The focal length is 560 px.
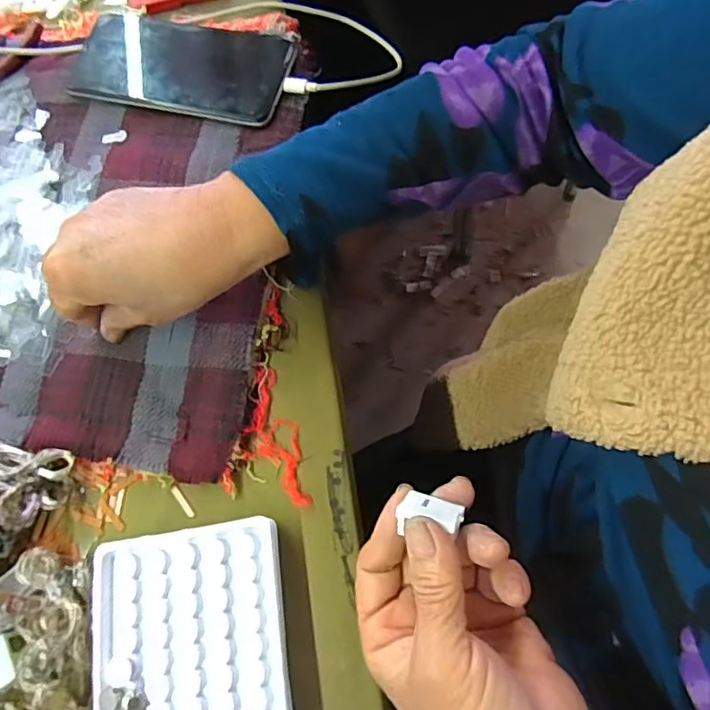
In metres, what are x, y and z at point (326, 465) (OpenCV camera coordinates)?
(-0.016, 0.062, 0.320)

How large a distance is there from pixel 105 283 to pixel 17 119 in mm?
232

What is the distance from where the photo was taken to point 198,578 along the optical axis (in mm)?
295

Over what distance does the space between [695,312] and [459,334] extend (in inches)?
36.51

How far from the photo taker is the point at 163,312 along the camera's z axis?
0.298 metres

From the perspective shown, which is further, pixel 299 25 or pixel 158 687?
pixel 299 25

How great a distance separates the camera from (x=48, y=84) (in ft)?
1.373

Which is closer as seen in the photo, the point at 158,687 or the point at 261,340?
the point at 158,687

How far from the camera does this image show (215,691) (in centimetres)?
27.8

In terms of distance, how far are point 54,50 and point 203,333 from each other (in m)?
0.271

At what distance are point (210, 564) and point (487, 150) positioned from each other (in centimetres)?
26.6

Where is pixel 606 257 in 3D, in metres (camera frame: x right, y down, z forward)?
(0.112, -0.044, 0.248)

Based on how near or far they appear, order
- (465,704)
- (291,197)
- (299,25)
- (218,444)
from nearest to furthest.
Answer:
(465,704) < (291,197) < (218,444) < (299,25)

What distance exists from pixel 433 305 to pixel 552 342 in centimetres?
75.8

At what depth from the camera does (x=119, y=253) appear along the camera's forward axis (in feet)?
0.893

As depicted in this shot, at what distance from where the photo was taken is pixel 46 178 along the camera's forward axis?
0.394 meters

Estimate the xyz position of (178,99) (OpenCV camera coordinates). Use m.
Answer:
(-0.123, -0.179, 0.393)

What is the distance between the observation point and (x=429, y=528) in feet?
0.766

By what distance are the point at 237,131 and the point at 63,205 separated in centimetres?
12.8

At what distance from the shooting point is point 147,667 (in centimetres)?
28.3

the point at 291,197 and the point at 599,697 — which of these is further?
the point at 599,697

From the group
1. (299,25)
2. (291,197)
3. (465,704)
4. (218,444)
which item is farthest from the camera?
(299,25)

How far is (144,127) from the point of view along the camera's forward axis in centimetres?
39.7
